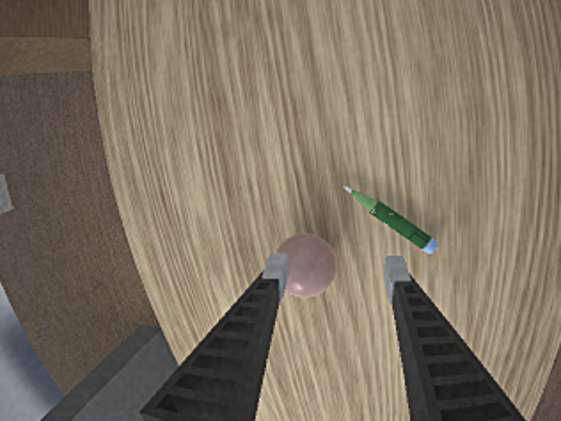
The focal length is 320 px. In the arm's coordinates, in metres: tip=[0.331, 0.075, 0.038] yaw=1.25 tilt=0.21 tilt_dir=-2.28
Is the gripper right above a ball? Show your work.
Ball: at (308, 263)
Where the gripper would land: (364, 198)
Gap right in the image ≈ -0.038 m
Gap up in the image ≈ -0.045 m
Image right, in the arm's axes = (cos(yaw), sin(yaw)) = (cos(1.25), sin(1.25)) = (0.315, 0.949)
Image up, in the arm's axes = (-sin(yaw), cos(yaw)) = (-0.949, 0.315)
Move = gap right * image right + gap up * image up = -0.038 * (0.315, 0.949) + (-0.045) * (-0.949, 0.315) = (0.031, -0.050) m
Target = tip + move = (0.331, 0.075) + (0.031, -0.050) = (0.362, 0.025) m
Distance to move = sqrt(0.031^2 + (-0.050)^2) = 0.059 m
Lined up (within 0.02 m)? 0.059 >= 0.02, so no
